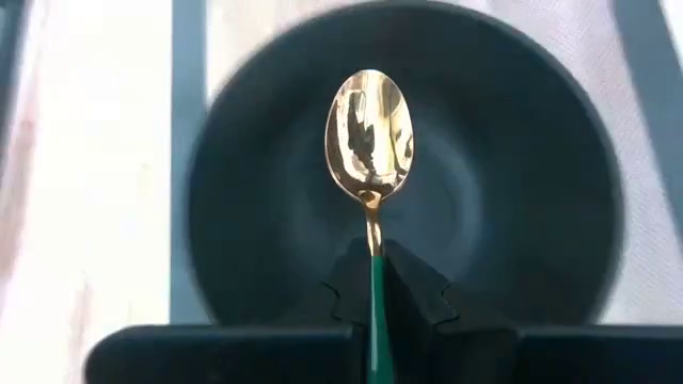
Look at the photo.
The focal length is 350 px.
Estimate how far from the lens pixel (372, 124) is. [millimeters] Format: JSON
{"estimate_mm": 118}
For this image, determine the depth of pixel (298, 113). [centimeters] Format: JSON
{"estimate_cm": 15.0}
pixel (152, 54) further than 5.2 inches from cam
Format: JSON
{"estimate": true}
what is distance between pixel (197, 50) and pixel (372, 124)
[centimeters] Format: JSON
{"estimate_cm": 15.3}
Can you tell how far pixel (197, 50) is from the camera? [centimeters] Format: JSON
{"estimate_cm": 21.3}
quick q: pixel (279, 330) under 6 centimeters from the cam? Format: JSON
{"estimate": true}
